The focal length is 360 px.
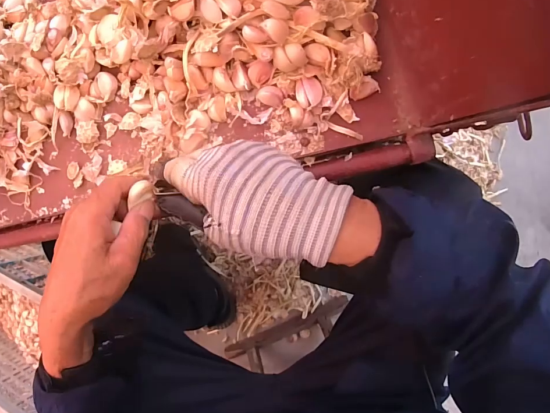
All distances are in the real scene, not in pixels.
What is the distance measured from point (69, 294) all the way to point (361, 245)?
19.7 centimetres

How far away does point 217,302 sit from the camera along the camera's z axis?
686mm

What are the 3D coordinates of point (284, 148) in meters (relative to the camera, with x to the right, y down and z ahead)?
(0.009, -0.052, 0.326)

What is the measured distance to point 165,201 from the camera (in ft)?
0.872

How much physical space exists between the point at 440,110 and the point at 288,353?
2.128 ft

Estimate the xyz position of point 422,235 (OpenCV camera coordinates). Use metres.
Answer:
(0.104, 0.020, 0.234)

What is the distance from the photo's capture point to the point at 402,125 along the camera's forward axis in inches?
12.37

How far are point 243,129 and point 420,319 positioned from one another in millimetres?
225

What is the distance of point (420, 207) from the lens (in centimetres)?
24.7

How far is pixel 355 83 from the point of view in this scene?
29.5cm

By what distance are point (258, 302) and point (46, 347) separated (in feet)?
1.891

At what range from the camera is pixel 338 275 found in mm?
278

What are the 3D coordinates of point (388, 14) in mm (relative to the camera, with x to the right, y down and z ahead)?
(116, -168, 287)

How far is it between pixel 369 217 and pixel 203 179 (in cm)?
11.7

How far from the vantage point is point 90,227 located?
0.218m

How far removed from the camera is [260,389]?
1.289 ft

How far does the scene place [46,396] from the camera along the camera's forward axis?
0.197m
